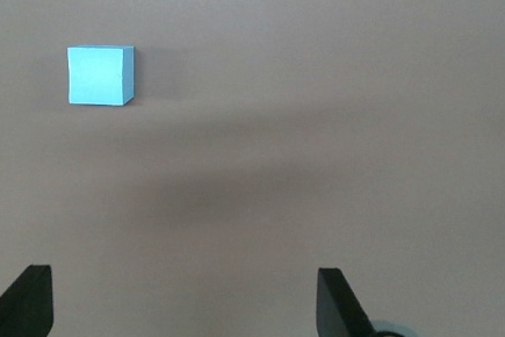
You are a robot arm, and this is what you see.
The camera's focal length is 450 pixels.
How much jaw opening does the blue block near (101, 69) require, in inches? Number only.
2.8
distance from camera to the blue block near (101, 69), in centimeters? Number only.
47.9
